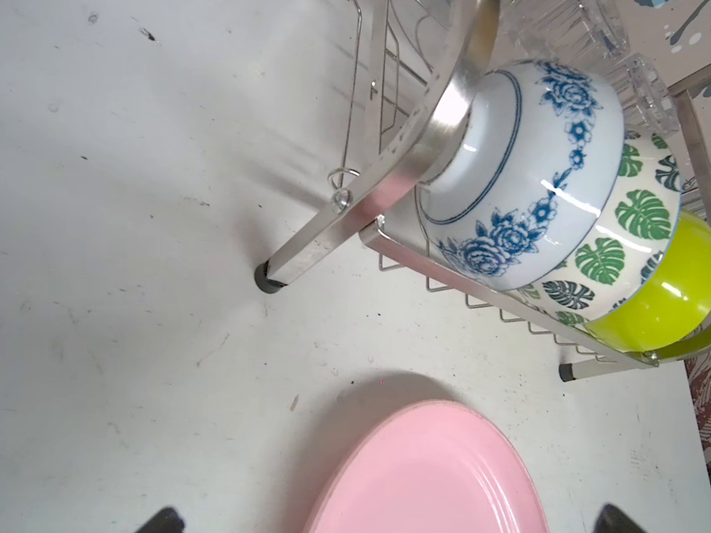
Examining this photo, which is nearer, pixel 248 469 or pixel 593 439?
pixel 248 469

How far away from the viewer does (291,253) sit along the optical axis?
0.20 meters

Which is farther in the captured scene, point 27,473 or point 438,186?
point 438,186

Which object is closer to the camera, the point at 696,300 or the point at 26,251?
the point at 26,251

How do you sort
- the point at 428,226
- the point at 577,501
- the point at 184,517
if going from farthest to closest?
1. the point at 577,501
2. the point at 428,226
3. the point at 184,517

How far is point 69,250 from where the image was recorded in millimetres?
181

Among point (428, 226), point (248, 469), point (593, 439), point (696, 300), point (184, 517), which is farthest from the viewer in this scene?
point (593, 439)

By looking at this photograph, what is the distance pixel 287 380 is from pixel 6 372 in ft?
0.36

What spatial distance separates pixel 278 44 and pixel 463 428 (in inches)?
10.20

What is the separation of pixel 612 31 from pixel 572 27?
0.03m

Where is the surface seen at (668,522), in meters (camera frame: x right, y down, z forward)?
(0.354, 0.270, 0.441)

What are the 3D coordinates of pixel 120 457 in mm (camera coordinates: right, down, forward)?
(-91, 70, 170)

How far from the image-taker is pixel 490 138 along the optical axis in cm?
18.6

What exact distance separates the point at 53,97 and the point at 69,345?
101 millimetres

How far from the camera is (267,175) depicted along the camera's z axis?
250 millimetres

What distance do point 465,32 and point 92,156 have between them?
0.17 m

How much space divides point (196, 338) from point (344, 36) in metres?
0.24

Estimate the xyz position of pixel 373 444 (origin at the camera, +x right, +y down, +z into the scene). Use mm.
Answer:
(10, 89, 222)

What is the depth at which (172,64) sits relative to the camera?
0.769 feet

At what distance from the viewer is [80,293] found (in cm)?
17.9

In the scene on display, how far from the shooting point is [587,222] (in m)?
0.18

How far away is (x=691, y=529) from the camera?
0.47 meters

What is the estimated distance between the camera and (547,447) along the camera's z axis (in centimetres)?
34.3
